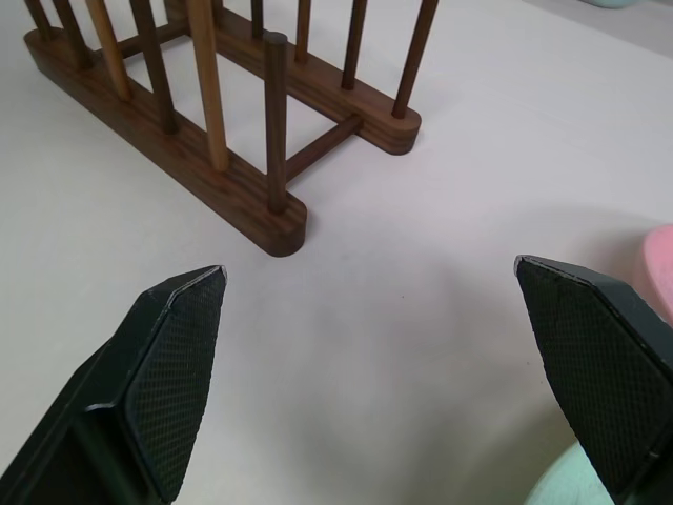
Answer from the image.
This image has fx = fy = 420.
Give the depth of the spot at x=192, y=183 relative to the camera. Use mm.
Approximately 214 mm.
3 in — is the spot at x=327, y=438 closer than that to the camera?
Nope.
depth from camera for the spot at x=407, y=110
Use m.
Approximately 0.251 m.
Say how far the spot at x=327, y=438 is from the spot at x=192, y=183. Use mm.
Approximately 140 mm.
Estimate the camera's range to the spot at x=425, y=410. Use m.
Approximately 0.157 m.
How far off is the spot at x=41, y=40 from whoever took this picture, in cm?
Approximately 24.8 cm.
